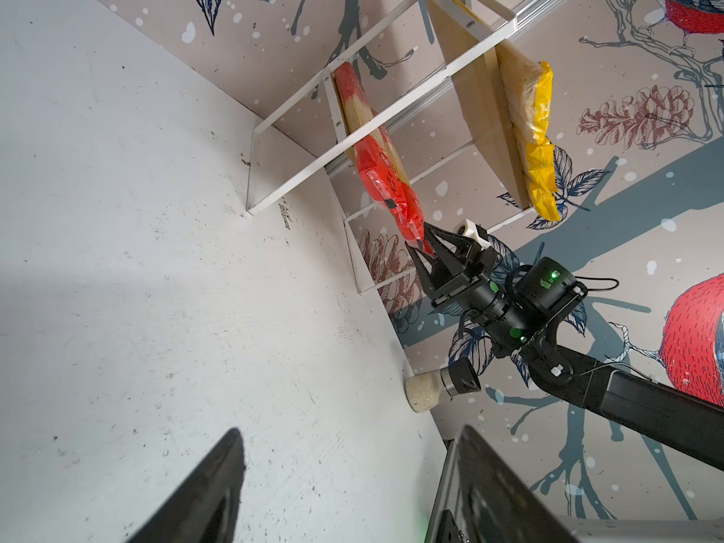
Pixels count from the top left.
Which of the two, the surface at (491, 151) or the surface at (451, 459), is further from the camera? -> The surface at (451, 459) is further away.
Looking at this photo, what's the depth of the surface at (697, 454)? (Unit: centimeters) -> Its depth is about 32.8cm.
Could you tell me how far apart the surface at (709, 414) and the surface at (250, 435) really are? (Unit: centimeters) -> 45.5cm
